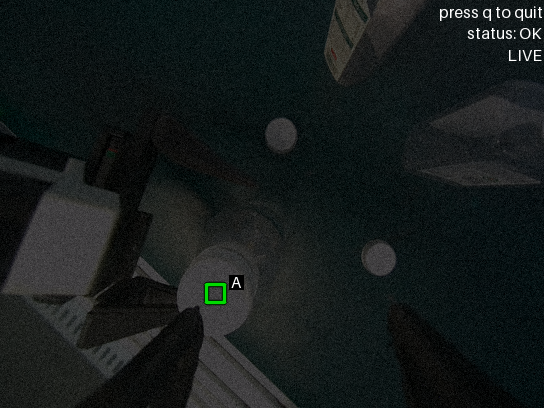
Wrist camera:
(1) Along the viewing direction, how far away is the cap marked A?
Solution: 4.3 inches.
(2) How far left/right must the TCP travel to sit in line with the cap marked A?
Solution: 1.4 inches to the left.
